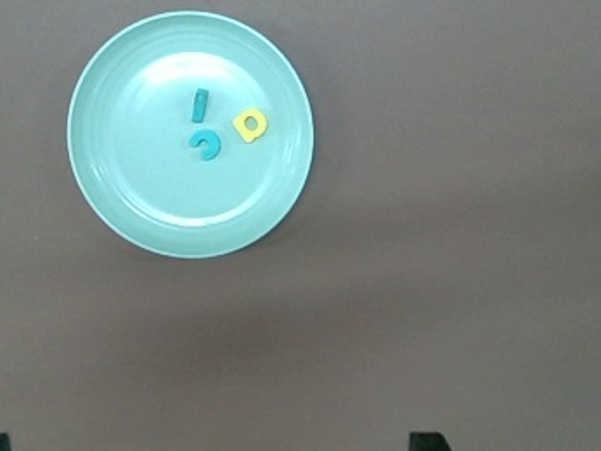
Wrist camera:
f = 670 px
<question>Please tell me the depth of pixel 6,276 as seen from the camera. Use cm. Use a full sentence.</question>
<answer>Pixel 6,276 appears at a camera distance of 57.0 cm.</answer>
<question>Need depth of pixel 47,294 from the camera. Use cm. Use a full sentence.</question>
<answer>Pixel 47,294 has a depth from the camera of 57.5 cm.</answer>
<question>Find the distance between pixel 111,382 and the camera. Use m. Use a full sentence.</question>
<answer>Pixel 111,382 sits 0.595 m from the camera.</answer>
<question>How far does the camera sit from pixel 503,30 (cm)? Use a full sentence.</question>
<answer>From where the picture was taken, pixel 503,30 is about 55.4 cm away.</answer>
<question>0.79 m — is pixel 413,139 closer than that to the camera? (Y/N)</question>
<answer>Y</answer>
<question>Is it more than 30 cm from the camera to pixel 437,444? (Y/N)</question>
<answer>N</answer>
